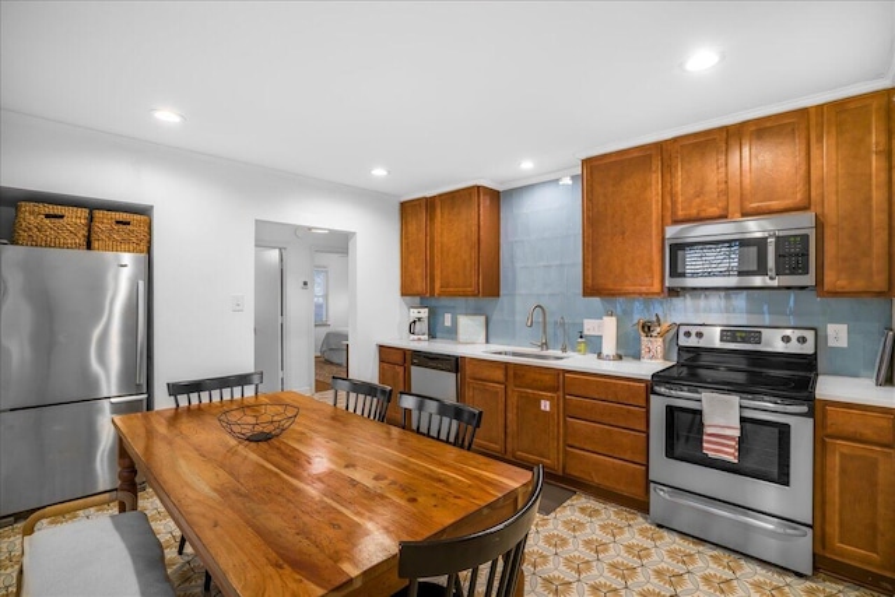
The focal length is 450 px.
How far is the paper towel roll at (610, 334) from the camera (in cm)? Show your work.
Edge pixels: (609, 314), (609, 358)
Actual size ≈ 32.3 cm
Size in pixels = 358 − 314 = 44 px
Depth = focal length × actual size ÷ size in pixels = 450 × 32.3 ÷ 44 = 330.3 cm
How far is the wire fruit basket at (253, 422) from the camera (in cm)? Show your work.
Edge pixels: (218, 419), (296, 419)
Actual size ≈ 37.1 cm
Size in pixels = 296 − 218 = 78 px
Depth = focal length × actual size ÷ size in pixels = 450 × 37.1 ÷ 78 = 214.0 cm
